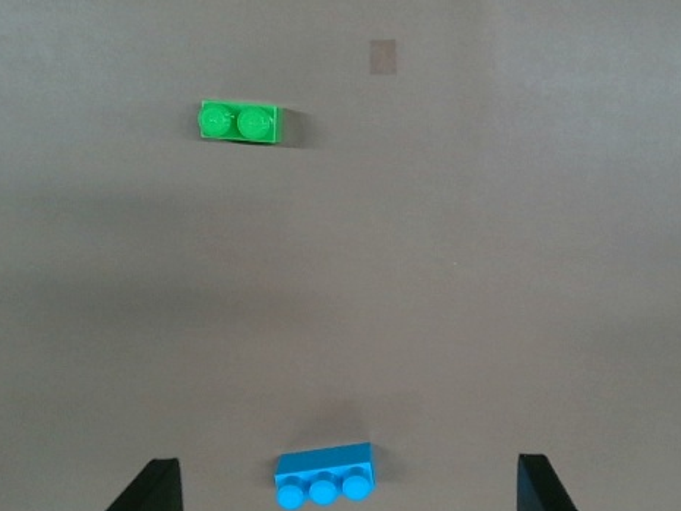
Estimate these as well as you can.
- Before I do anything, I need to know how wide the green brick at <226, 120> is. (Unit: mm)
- The true width of the green brick at <226, 120> is 31 mm.
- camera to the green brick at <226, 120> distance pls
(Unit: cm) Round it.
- The distance between the lens and the green brick at <226, 120> is 46 cm.
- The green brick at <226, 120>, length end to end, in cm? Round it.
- A ruler laid along the green brick at <226, 120> would read about 7 cm.
